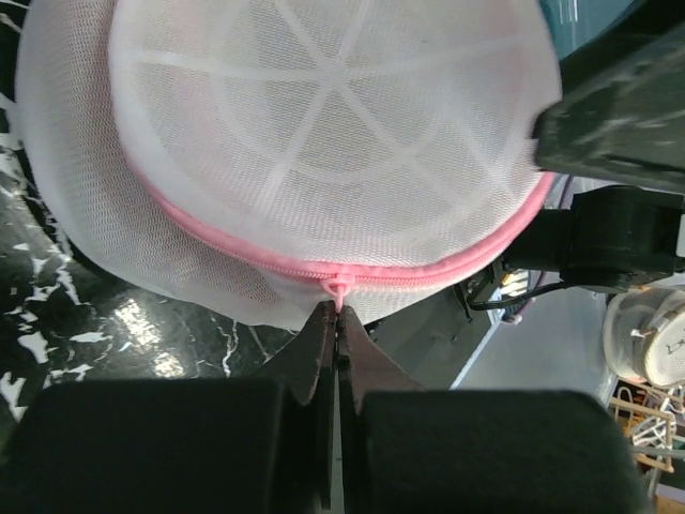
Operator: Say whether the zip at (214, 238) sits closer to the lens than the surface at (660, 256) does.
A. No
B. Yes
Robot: B
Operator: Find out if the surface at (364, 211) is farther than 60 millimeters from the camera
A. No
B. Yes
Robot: B
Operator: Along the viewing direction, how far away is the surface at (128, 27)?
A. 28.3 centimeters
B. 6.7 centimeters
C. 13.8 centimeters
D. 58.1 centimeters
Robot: C
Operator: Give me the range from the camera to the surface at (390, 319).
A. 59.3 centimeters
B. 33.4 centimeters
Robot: B
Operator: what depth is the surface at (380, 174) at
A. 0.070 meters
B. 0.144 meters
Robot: B
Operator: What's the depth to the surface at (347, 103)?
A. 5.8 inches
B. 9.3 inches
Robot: A
